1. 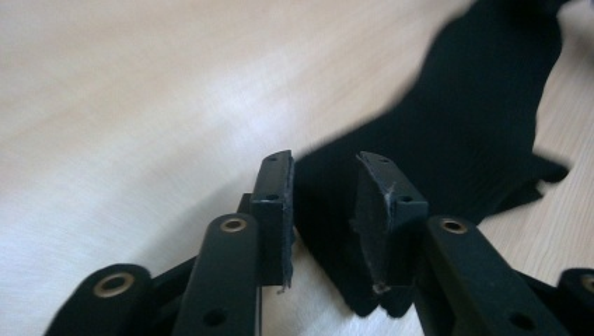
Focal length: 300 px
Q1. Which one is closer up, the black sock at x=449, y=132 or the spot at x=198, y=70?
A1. spot at x=198, y=70

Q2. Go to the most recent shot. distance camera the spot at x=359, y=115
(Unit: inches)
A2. 6.7

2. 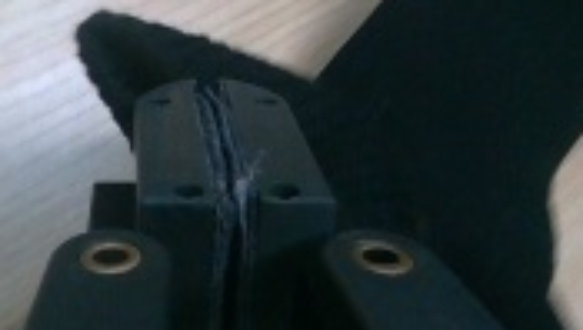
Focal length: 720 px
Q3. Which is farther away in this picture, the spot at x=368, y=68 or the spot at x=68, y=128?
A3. spot at x=368, y=68

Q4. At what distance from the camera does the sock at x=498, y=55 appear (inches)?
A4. 9.0

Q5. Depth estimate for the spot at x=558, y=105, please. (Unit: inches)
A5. 9.5

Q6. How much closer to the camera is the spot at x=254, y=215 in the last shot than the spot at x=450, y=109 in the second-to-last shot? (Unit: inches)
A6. 4.3

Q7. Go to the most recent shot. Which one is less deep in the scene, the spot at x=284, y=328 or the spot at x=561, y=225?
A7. spot at x=284, y=328

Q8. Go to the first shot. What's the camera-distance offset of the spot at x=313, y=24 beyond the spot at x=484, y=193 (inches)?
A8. 1.4

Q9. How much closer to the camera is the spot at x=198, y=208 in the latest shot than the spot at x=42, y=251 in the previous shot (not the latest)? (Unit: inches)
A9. 1.0

